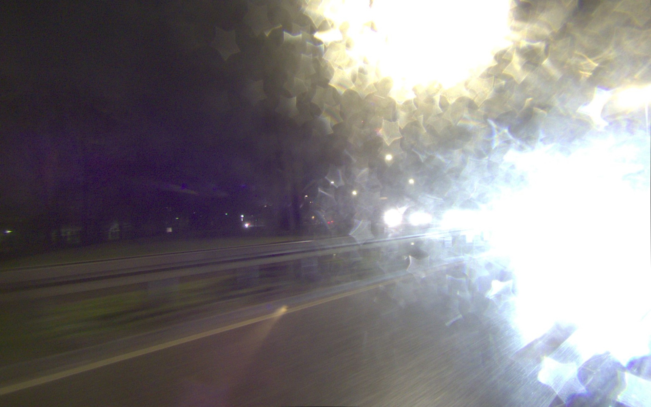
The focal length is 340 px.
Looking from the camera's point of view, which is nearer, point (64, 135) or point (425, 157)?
point (425, 157)

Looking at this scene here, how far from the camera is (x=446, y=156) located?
26603 millimetres

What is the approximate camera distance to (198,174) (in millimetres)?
63317

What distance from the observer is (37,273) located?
7835 millimetres

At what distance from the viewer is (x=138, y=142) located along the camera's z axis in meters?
67.5

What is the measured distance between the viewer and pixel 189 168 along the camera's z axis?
62.6 metres

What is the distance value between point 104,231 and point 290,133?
4908cm

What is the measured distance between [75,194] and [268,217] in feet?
147

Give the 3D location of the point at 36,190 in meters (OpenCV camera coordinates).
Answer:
(-33.36, -1.02, 39.47)

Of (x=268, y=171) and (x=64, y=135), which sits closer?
(x=268, y=171)

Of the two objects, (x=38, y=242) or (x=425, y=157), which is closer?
(x=425, y=157)

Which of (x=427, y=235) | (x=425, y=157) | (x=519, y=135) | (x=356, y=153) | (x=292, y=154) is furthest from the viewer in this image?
(x=519, y=135)

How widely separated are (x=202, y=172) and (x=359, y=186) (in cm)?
6219

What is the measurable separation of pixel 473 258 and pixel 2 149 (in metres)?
84.0

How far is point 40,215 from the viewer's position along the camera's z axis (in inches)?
1575

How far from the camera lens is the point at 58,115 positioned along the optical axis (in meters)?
59.3

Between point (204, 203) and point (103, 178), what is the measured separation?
2049 cm

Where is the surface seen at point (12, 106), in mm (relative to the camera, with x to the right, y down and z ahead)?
(-48961, -14244, 53366)

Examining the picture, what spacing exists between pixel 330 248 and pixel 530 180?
2264 inches

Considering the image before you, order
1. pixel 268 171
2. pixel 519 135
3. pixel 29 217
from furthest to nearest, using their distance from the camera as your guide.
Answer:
pixel 519 135 > pixel 29 217 > pixel 268 171

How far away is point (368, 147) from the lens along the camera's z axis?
28.9 feet

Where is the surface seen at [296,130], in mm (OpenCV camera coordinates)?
(-1696, -4616, 23208)

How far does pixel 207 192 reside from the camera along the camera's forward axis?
64865mm
